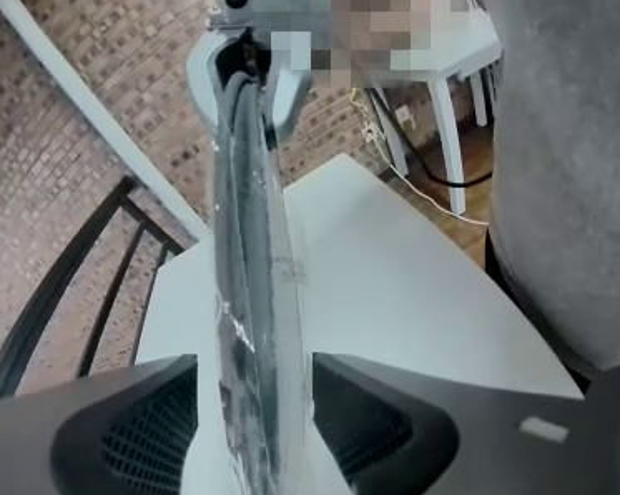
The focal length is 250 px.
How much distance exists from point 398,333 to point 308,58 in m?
0.284

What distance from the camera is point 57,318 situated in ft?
5.033

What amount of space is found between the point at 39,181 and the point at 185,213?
0.981m

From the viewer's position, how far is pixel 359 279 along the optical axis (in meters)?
0.357

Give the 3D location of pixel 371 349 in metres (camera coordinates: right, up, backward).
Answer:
(0.073, -0.117, -0.287)

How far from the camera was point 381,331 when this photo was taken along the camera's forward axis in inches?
11.67

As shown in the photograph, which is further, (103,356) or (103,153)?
(103,356)

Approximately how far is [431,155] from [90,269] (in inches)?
99.09

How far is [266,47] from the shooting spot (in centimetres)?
16.0

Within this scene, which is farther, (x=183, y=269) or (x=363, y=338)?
(x=183, y=269)

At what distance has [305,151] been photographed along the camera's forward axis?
4.572 ft

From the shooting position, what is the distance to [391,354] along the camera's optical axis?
0.895ft

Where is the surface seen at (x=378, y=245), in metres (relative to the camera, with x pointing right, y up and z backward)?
(0.103, 0.003, -0.383)

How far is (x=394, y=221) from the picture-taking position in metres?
0.397

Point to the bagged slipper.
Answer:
(253, 293)

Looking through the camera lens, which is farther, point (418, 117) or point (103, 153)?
point (418, 117)

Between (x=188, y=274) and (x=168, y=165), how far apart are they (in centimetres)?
94.6

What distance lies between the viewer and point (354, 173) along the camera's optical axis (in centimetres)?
52.6
